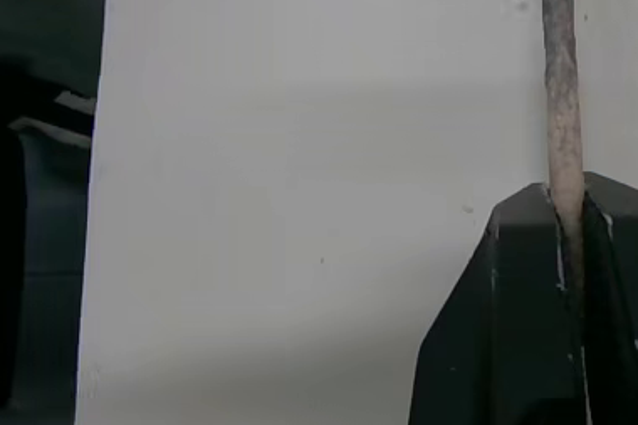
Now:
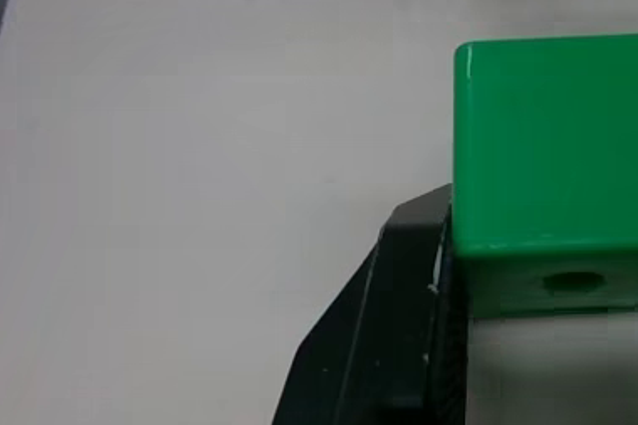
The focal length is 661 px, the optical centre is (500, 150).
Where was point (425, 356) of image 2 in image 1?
on the gripper
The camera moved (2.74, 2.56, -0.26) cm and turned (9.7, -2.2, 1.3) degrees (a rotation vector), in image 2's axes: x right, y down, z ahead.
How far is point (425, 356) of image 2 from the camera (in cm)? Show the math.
Match in image 1: it moves with the camera, so can't triangulate
Depth by eye ~ 6.0 cm
